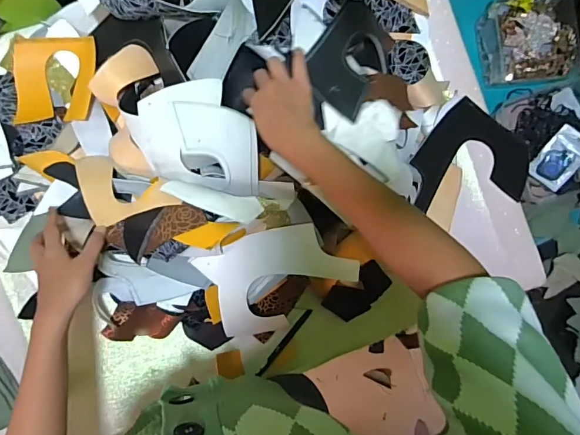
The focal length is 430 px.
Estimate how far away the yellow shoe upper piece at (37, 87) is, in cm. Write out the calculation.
Edge pixels: (67, 37), (67, 122)
Actual span ≈ 11.4 cm
Apparent span = 122 - 37 = 85 px
Depth = focal length * actual span / apparent span = 430 * 11.4 / 85 = 57.7 cm
